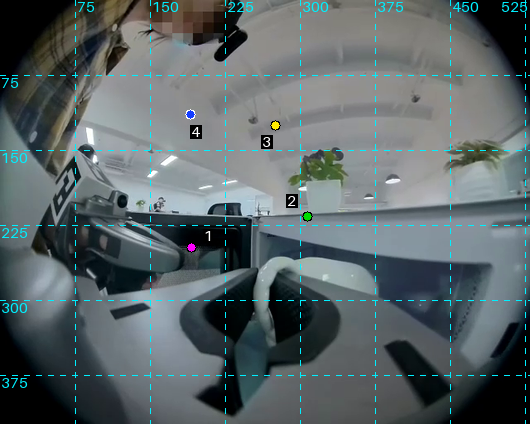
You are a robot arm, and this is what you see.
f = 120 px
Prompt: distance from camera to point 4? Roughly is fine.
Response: Approximately 210cm

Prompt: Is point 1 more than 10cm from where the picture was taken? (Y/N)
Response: Y

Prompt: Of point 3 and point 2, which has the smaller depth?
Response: Point 2

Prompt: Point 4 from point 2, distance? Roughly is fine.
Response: Approximately 332cm

